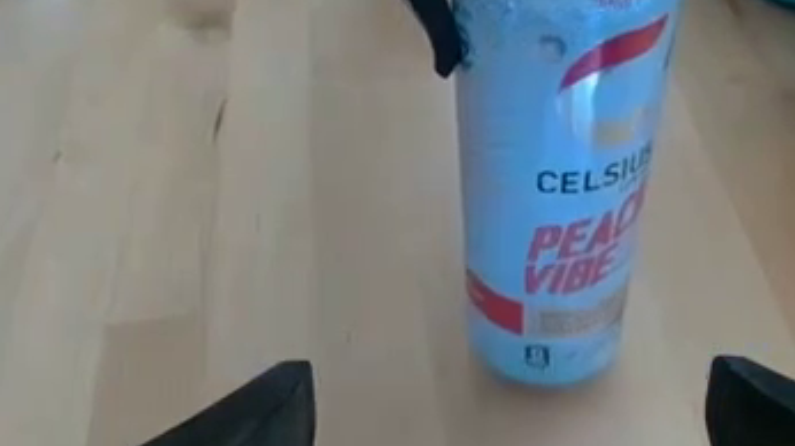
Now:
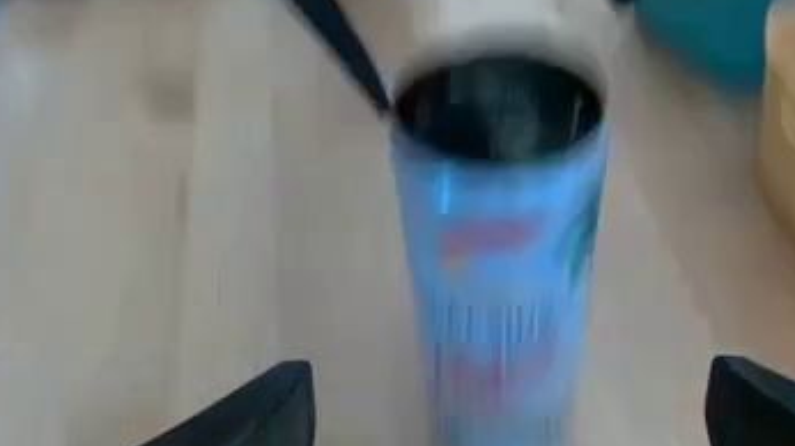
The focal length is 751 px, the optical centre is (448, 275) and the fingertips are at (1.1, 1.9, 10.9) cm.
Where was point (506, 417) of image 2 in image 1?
[550, 334]
